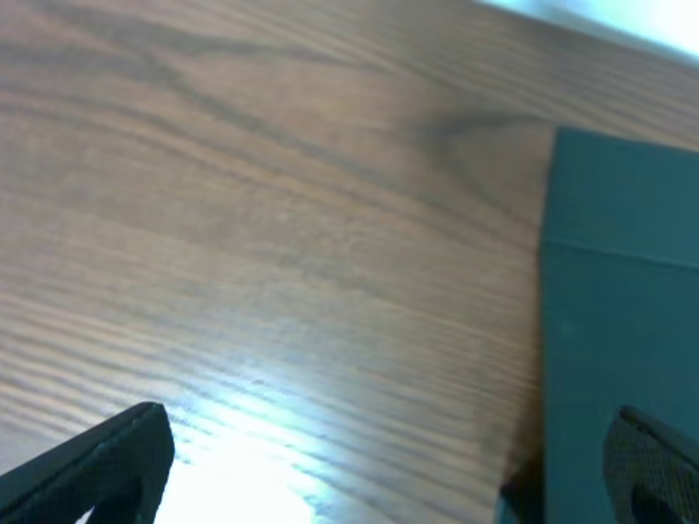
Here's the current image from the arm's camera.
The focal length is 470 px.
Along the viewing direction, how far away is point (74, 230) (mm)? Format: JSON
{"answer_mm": 315}
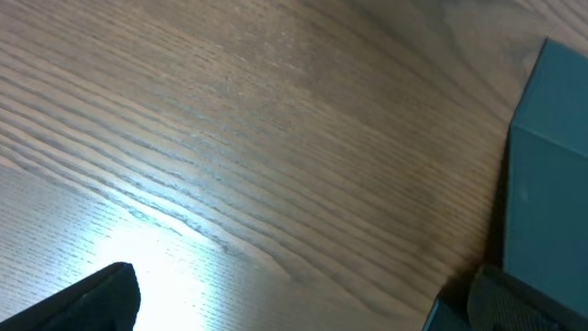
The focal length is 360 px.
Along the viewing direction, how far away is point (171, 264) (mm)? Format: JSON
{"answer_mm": 289}
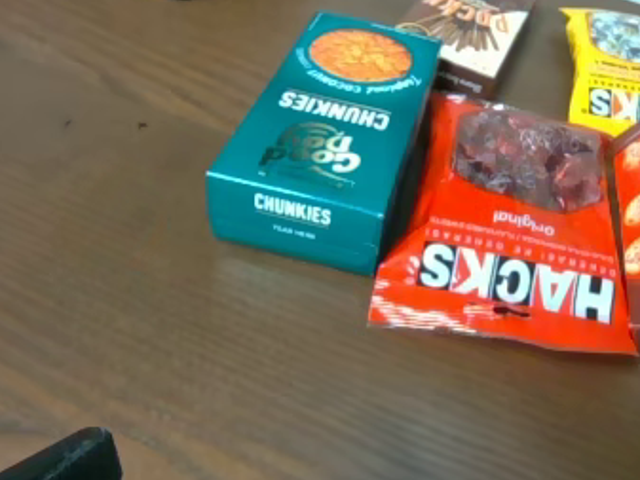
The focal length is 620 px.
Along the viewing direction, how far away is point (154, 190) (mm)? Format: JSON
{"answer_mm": 323}
